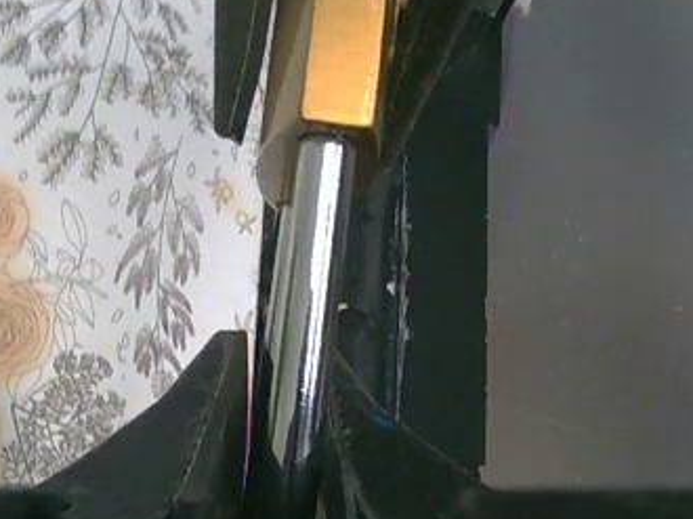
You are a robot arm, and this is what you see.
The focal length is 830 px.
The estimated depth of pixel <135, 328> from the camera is 32.5cm.
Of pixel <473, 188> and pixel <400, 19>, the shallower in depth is pixel <400, 19>.
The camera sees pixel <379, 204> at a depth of 40.4cm.
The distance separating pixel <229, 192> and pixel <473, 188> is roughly 14.2cm.
